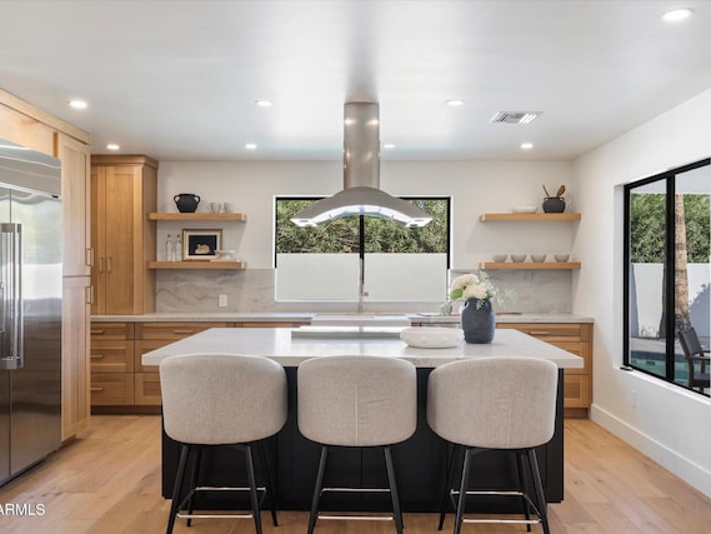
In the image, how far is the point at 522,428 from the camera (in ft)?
8.93

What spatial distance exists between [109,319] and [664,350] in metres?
4.58

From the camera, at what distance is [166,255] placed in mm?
6217

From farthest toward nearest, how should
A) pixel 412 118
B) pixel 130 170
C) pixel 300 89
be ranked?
pixel 130 170, pixel 412 118, pixel 300 89

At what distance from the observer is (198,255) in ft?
20.4

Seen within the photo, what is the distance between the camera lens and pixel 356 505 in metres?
3.29

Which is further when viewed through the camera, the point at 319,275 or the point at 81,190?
the point at 319,275

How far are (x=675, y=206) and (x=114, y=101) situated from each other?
3880mm

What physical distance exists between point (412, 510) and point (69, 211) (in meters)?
3.21

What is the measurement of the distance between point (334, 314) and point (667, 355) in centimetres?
295

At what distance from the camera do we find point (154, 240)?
6.22 metres

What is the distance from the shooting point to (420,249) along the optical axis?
20.9 ft

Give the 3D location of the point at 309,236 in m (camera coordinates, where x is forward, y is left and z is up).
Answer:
(6.39, 0.47, 0.31)

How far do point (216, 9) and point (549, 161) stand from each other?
14.4ft

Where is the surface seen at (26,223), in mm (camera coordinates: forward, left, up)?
(3853, 2032, 270)

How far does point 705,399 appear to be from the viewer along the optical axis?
12.4ft

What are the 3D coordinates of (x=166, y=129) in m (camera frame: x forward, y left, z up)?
(4.80, 1.45, 1.06)

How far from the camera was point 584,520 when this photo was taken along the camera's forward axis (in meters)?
3.26

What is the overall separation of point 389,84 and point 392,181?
2678 millimetres

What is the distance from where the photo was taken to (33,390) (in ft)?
12.9

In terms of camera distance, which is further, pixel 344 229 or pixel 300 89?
pixel 344 229

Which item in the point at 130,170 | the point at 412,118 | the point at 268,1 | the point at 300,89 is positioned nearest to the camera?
the point at 268,1

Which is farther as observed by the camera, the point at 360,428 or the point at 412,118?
the point at 412,118
